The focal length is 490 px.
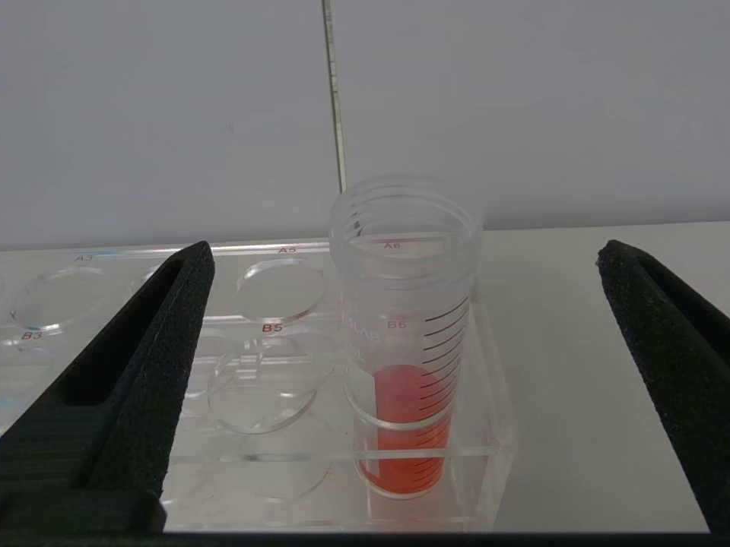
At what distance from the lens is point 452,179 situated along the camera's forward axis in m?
0.293

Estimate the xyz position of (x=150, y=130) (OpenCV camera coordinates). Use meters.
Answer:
(-0.115, -0.077, 0.262)

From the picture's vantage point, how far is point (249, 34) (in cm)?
23.2

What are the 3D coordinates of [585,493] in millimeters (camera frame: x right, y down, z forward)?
(85, 85, 187)

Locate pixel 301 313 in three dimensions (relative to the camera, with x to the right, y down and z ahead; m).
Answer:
(-0.031, 0.019, 0.240)

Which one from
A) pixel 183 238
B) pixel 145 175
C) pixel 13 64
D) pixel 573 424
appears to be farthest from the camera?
pixel 183 238

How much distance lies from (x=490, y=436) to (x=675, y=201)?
0.698 feet

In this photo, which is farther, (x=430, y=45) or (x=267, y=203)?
(x=267, y=203)

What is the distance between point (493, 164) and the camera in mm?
287

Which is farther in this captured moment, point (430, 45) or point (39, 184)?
point (39, 184)

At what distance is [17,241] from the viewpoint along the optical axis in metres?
0.309

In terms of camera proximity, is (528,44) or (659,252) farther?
(659,252)

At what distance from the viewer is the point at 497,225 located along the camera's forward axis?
0.318 meters

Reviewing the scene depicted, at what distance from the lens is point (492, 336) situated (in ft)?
0.812

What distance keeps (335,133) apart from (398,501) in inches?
7.34

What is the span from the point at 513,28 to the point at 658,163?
0.129 meters

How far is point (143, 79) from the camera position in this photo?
244mm

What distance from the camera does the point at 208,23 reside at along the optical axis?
227 mm

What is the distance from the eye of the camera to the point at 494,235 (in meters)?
0.317

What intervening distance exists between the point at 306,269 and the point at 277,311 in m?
0.042

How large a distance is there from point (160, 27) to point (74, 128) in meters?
0.078

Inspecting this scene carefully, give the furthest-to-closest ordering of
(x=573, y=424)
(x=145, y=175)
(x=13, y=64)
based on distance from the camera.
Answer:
(x=145, y=175)
(x=13, y=64)
(x=573, y=424)

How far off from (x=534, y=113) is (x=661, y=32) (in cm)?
6.9
